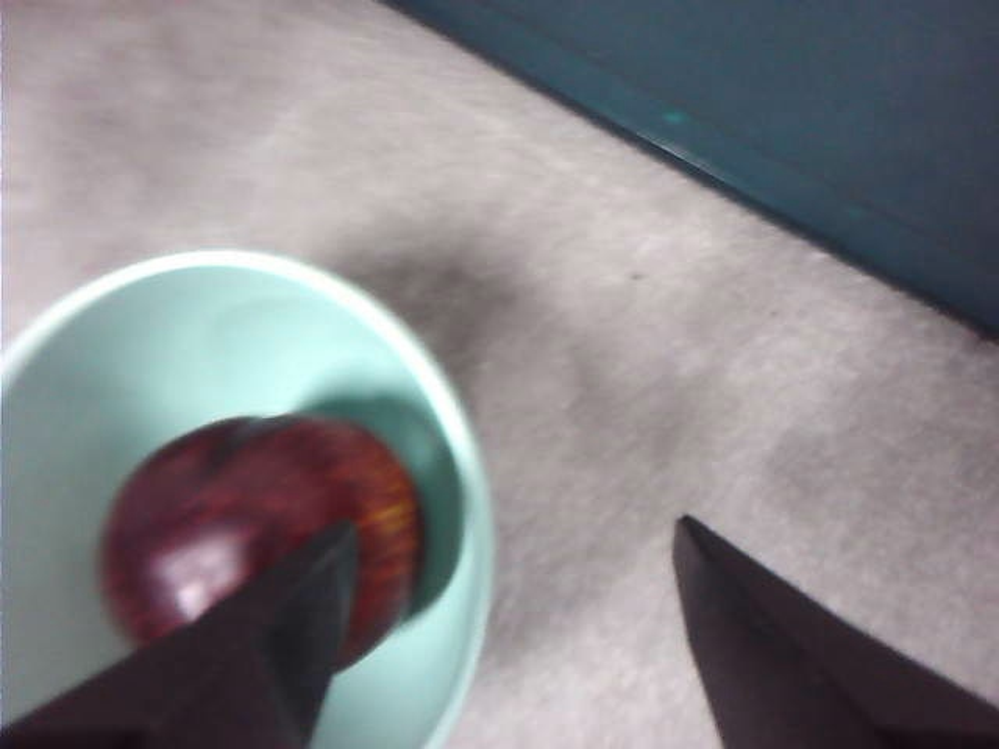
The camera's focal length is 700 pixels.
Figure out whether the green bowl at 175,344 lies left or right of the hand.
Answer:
Left
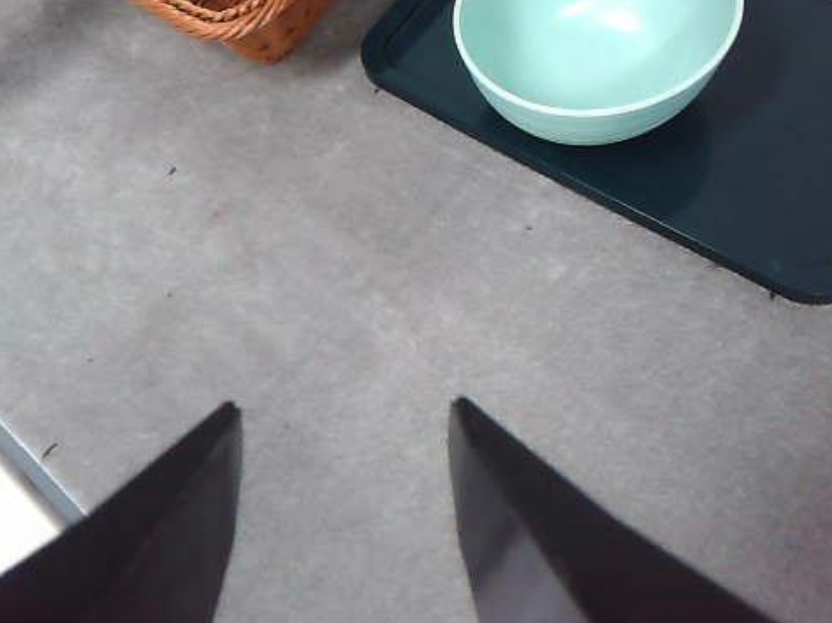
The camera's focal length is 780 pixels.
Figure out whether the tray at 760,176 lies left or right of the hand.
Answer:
Right
